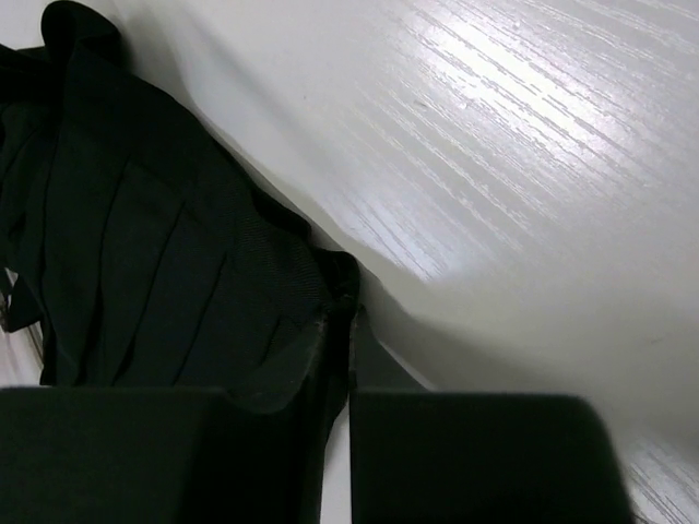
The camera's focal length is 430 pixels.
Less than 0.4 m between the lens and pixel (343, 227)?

Yes

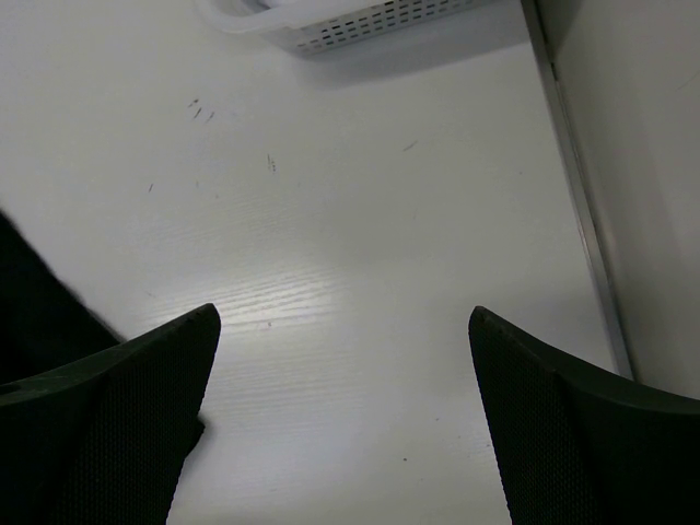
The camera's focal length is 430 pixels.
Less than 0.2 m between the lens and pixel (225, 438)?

No

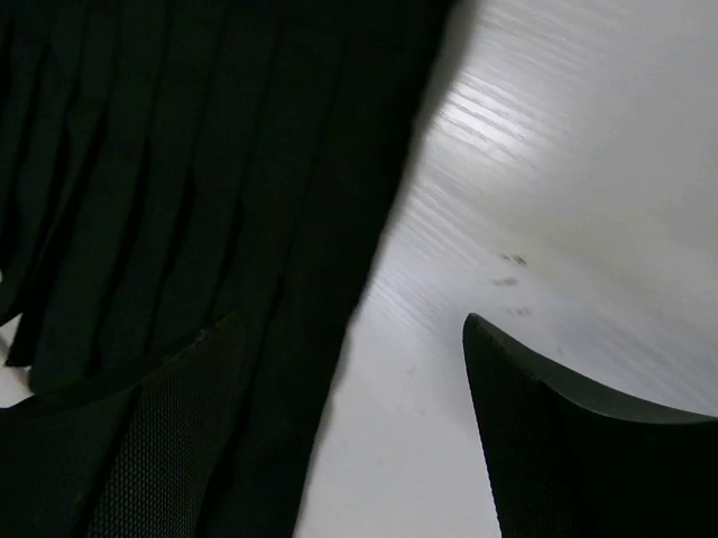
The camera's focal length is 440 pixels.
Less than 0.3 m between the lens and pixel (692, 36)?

Yes

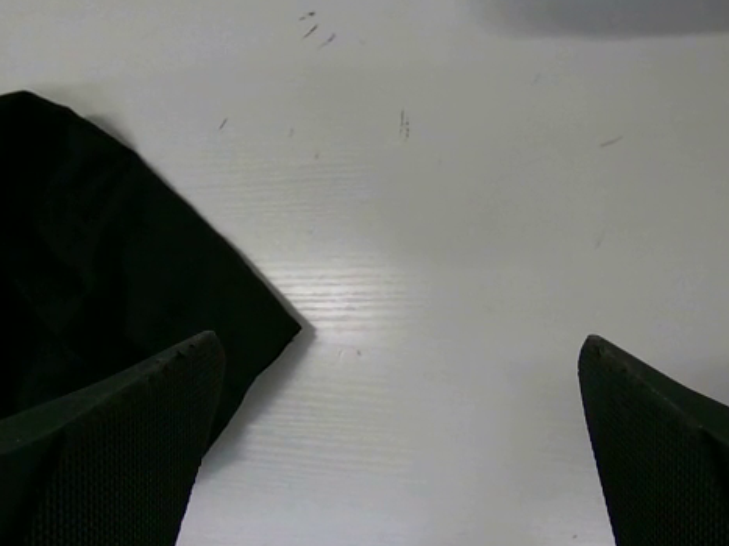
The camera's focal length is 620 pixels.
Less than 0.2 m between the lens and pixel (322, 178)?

No

